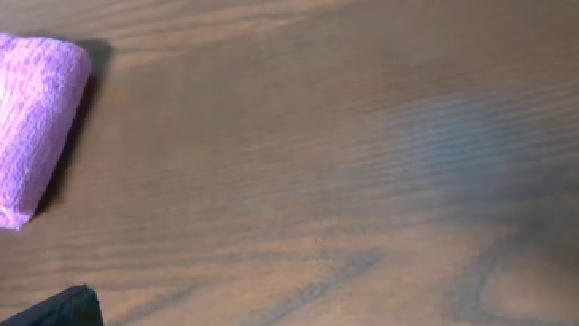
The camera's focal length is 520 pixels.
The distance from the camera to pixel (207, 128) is 37 centimeters.
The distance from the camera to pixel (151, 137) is 38 centimeters.
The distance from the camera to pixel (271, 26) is 38 centimeters.
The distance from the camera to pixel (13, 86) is 40 centimeters.
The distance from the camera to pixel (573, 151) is 27 centimeters.
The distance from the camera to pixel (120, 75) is 42 centimeters.
